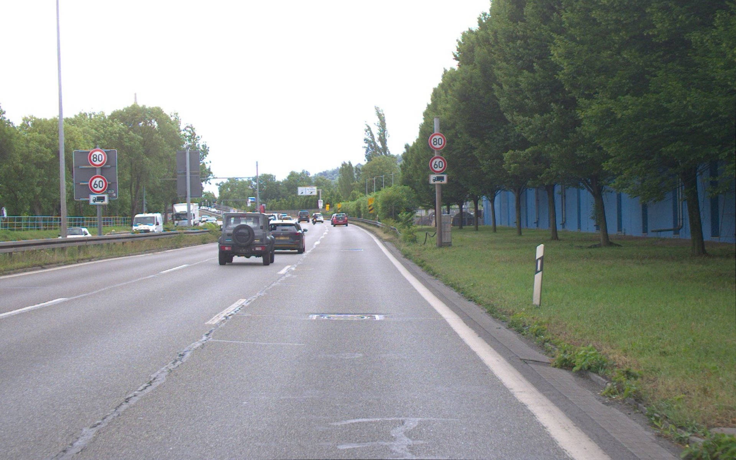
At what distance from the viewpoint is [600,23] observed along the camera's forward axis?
25.5 m

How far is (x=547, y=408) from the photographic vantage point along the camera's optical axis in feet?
35.1

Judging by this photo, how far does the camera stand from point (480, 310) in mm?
22197

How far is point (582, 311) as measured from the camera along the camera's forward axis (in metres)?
19.9

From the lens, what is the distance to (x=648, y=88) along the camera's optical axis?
85.6 ft

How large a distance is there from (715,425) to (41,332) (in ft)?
33.2

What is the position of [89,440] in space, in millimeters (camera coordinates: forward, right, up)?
(8942, -1880, -1453)

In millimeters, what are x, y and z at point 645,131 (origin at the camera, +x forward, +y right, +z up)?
(23999, 5109, 1705)

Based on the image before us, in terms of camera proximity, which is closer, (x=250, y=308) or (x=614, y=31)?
(x=250, y=308)

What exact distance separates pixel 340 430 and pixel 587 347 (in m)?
6.32

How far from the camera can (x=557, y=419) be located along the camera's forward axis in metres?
10.1

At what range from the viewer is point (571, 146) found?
1529 inches

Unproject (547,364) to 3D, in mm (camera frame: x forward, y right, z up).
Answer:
(14165, 1963, -1493)

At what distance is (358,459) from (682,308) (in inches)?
485

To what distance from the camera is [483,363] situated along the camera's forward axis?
14026 mm

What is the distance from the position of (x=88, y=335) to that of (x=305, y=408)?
22.3 feet

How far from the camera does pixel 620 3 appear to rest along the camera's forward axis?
23.7m

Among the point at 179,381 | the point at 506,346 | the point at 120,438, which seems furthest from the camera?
the point at 506,346

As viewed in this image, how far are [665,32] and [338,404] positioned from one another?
14656 mm

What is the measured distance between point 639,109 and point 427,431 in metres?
15.6

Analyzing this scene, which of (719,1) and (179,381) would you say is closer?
(179,381)

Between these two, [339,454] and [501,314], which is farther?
[501,314]

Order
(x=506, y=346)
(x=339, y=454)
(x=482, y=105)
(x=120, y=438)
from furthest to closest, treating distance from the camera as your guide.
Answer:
(x=482, y=105) > (x=506, y=346) > (x=120, y=438) > (x=339, y=454)
